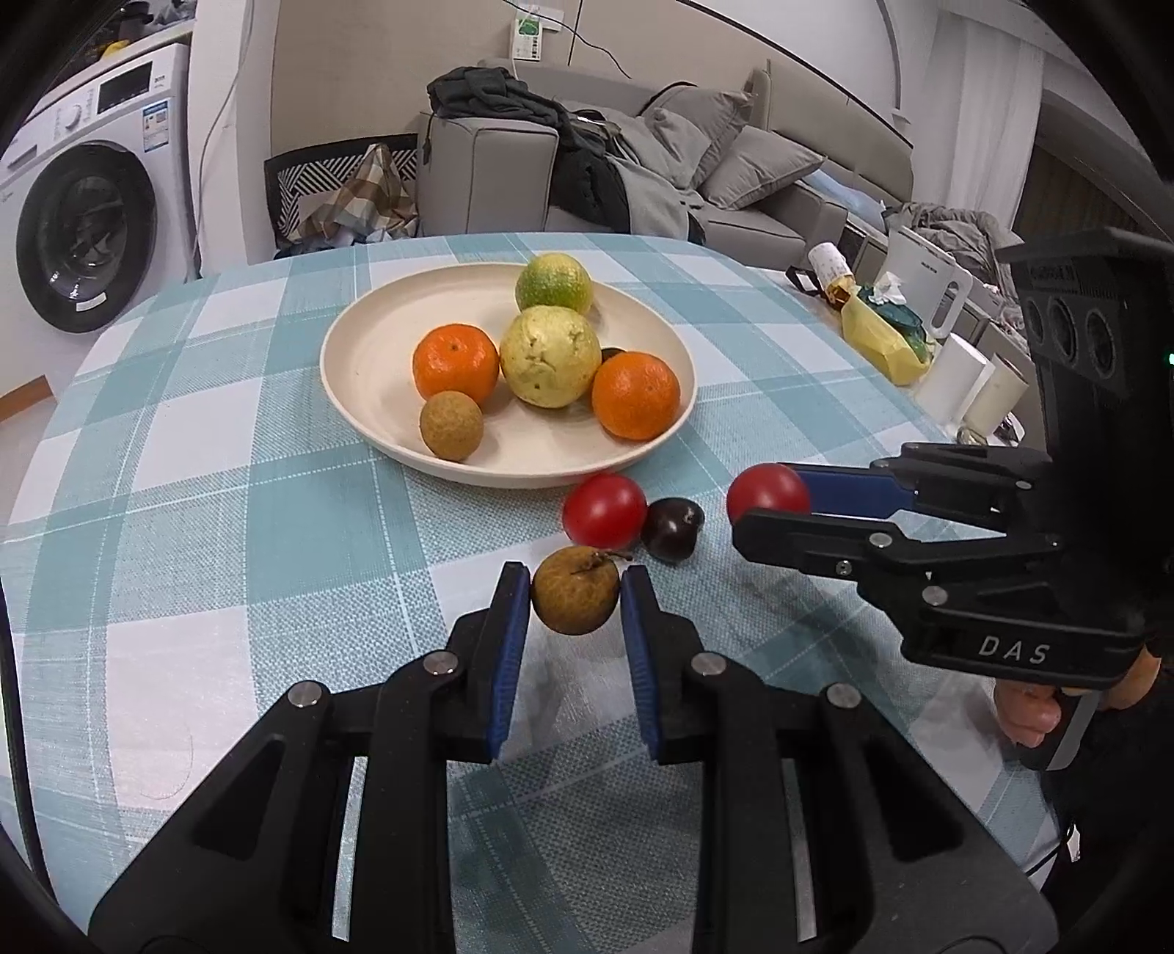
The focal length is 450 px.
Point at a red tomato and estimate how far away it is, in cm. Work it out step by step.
Pixel: (605, 511)
Opposite edges: (564, 503), (644, 517)
Apparent span = sqrt((644 - 564)^2 + (517 - 503)^2) = 81 px
True span: about 3.0 cm
Distance from the camera = focal length * true span / apparent span = 450 * 3.0 / 81 = 16.7 cm
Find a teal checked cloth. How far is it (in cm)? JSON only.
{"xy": [210, 544], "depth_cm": 13.9}
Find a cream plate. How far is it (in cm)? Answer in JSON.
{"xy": [532, 445], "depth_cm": 20.6}
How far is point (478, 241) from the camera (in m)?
0.392
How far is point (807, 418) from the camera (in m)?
0.274
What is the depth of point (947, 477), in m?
0.127
